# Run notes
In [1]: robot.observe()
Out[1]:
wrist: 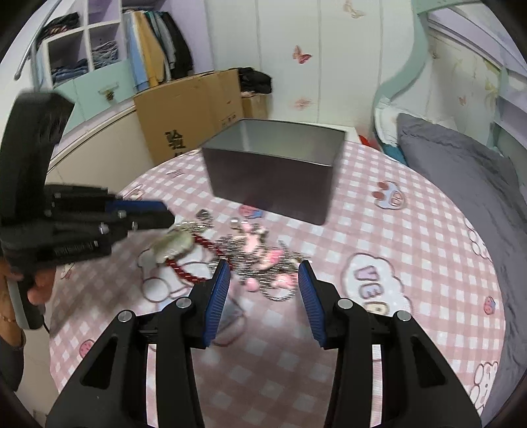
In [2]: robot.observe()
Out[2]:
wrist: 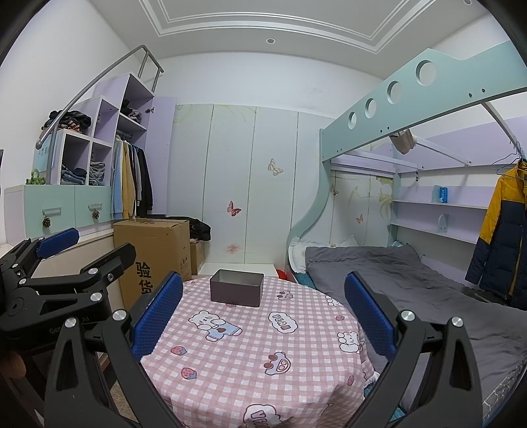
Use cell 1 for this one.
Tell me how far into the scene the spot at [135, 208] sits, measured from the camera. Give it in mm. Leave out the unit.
146
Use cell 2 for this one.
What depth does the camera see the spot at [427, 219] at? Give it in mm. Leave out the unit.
1354
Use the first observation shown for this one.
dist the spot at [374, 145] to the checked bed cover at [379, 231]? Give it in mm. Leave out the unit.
1162
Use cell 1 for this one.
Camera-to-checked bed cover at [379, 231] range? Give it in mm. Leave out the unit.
184
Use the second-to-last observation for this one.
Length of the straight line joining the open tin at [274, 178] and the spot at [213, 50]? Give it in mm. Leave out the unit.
1465
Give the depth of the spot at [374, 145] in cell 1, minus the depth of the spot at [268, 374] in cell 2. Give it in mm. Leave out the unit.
809
